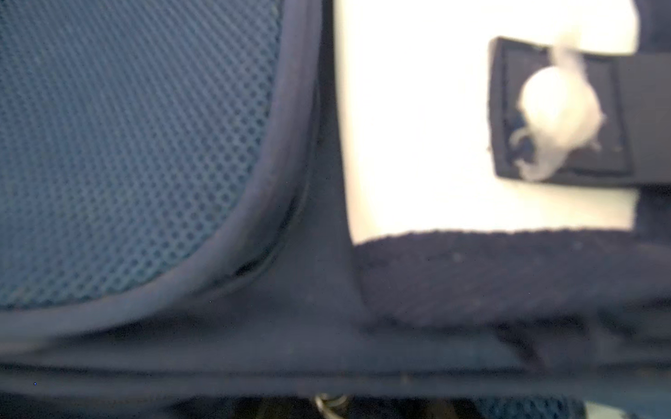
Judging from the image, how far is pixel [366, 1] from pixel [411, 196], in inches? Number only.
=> 1.6
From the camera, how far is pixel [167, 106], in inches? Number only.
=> 2.5
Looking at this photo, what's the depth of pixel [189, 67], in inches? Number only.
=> 2.6
